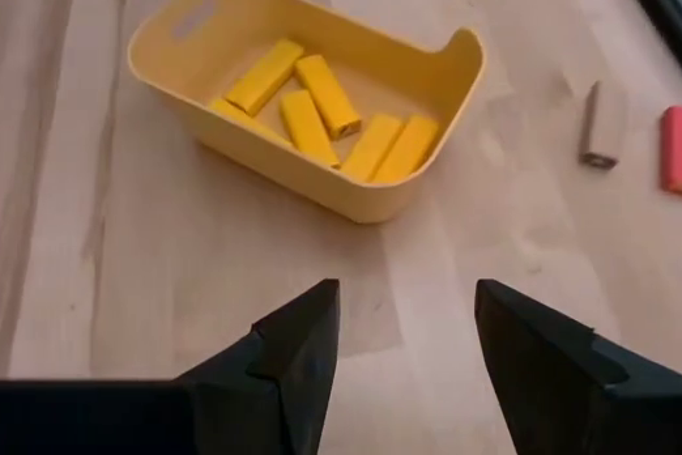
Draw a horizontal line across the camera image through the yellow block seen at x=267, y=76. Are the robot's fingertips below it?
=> Yes.
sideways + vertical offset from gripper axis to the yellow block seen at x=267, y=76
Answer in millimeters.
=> It's 91 mm to the left and 46 mm up in the gripper's frame.
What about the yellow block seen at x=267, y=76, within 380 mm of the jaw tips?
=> Yes
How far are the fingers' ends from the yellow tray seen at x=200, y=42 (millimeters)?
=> I'd put it at 277 mm.
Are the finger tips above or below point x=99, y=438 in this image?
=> The finger tips appear above point x=99, y=438 in the image.
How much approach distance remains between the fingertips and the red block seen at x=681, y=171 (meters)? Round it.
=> Approx. 0.21 m.
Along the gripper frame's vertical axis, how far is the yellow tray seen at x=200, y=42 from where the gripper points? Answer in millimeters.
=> In gripper coordinates, the vertical correction needed to align with the yellow tray seen at x=200, y=42 is 70 mm up.
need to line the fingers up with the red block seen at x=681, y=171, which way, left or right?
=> Right, as far as I can tell.
